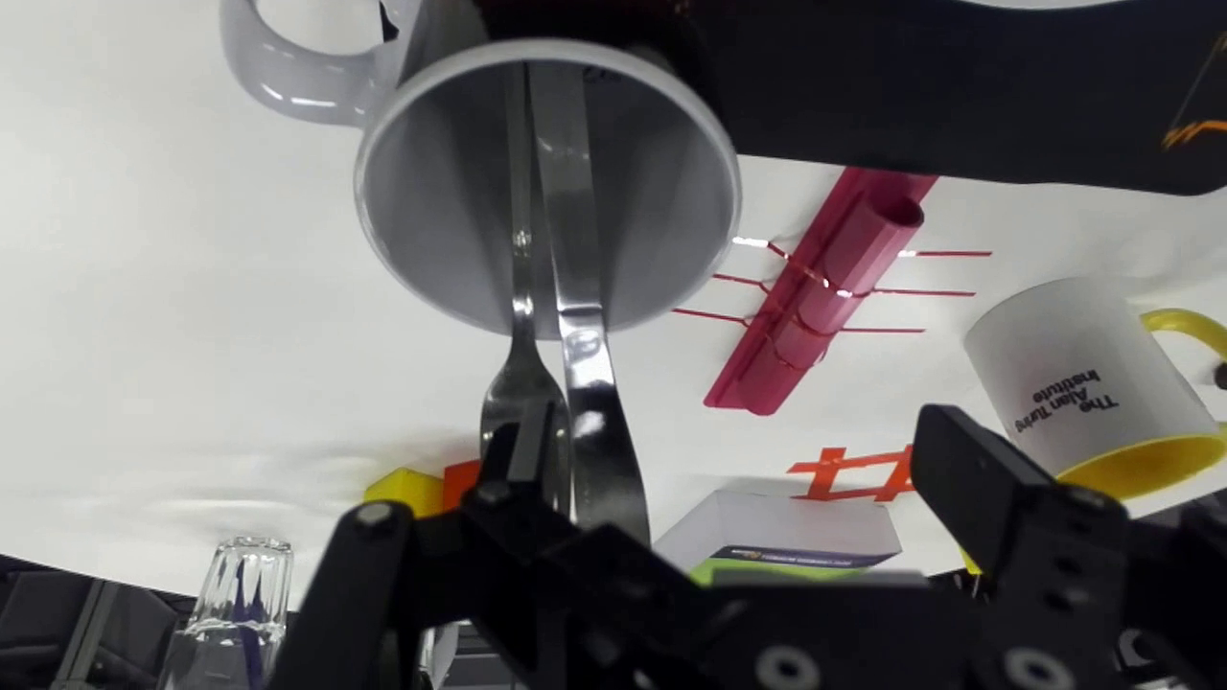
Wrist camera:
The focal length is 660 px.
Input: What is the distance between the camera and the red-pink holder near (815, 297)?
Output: Maybe 31 cm.
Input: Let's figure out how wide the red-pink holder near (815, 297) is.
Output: About 4 cm.
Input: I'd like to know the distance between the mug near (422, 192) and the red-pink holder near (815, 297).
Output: ~21 cm
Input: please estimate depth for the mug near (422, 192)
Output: Around 17 cm.
